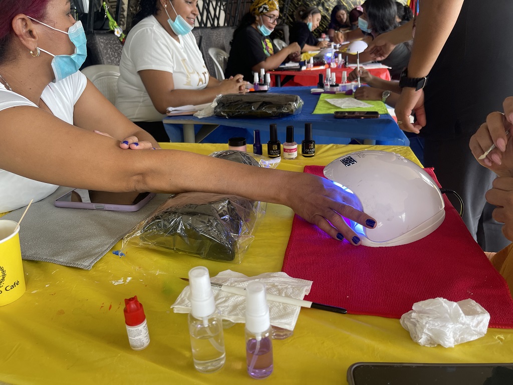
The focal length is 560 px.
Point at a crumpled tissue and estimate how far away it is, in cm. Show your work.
Position in the image: (238, 302)
Endpoints: (175, 301), (309, 292)
Size in pixels = √((309 - 175)² + (301 - 292)²) = 134 px
Actual size ≈ 14.8 cm
Depth = focal length × actual size / size in pixels = 560 × 14.8 / 134 = 61.9 cm
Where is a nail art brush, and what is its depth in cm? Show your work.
Position in the image: (280, 299)
Endpoints: (183, 279), (346, 312)
Size in pixels = √((346 - 183)² + (312 - 279)²) = 166 px
Actual size ≈ 17.9 cm
Depth = focal length × actual size / size in pixels = 560 × 17.9 / 166 = 60.4 cm
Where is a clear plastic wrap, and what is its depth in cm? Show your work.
Position in the image: (205, 220)
Endpoints: (124, 253), (278, 162)
Size in pixels = √((278 - 124)² + (253 - 162)²) = 179 px
Actual size ≈ 23.2 cm
Depth = focal length × actual size / size in pixels = 560 × 23.2 / 179 = 72.6 cm
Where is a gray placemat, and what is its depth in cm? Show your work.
Position in the image: (73, 231)
Endpoints: (20, 237), (168, 197)
Size in pixels = √((168 - 20)² + (237 - 197)²) = 153 px
Actual size ≈ 21.2 cm
Depth = focal length × actual size / size in pixels = 560 × 21.2 / 153 = 77.6 cm
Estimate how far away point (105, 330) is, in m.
0.601
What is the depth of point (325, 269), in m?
0.684
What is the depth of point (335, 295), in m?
0.638
